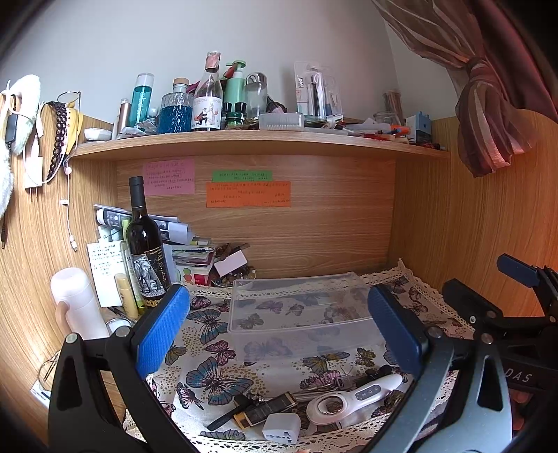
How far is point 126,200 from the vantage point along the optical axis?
0.46m

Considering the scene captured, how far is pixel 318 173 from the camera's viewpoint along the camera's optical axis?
521 millimetres

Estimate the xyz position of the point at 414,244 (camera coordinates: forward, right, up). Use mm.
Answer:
(477, 352, -51)

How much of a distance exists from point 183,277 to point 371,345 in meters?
0.39

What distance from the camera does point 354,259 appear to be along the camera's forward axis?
59.2cm

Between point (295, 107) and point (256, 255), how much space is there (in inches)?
15.55

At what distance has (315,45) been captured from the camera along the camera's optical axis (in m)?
0.45

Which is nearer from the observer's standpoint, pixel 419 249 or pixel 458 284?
pixel 458 284

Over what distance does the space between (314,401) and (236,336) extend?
13.8 cm

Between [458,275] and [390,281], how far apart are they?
7.95 inches

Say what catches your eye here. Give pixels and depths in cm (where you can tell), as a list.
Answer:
- white cylinder [77,308]
- butterfly-print cloth [209,376]: 24.1 cm
- crowded shelf [258,141]: 30.1 cm
- clear plastic organizer tray [300,314]
- small white plug adapter [281,427]
- dark wine bottle [145,247]: 31.3 cm

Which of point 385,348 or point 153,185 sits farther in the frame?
point 153,185

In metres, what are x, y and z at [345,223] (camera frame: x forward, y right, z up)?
(0.563, 0.179, 0.004)

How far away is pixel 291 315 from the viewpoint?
408mm

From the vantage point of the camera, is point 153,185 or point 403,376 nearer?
point 403,376

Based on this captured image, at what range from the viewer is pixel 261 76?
13.94 inches

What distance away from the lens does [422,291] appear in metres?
0.42

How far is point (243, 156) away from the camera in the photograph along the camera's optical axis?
0.48m
